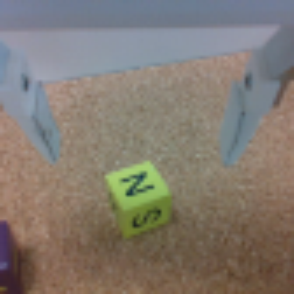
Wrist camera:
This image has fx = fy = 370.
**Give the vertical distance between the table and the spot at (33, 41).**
3.5 cm.

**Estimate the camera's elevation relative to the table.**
22.8 cm.

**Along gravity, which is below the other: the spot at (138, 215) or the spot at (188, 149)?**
The spot at (188, 149).

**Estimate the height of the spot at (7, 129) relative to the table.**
0.0 cm.

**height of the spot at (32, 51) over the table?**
2.7 cm.

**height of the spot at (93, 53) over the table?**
1.9 cm.

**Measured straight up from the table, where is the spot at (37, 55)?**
2.3 cm.

